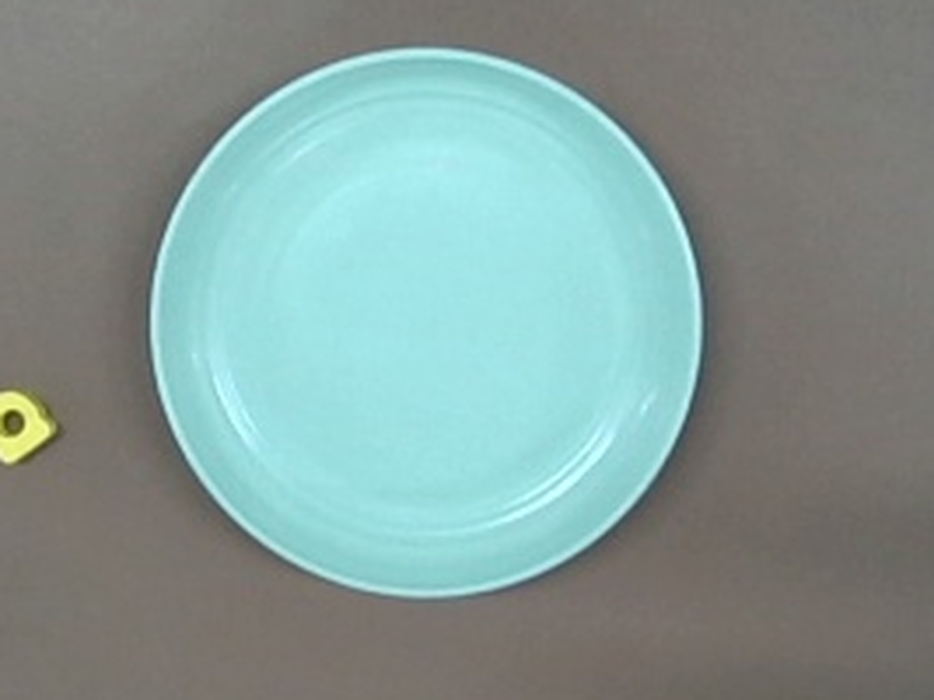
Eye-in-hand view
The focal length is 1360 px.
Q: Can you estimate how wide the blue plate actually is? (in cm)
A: 19.7 cm
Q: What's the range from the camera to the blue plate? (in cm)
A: 50.5 cm
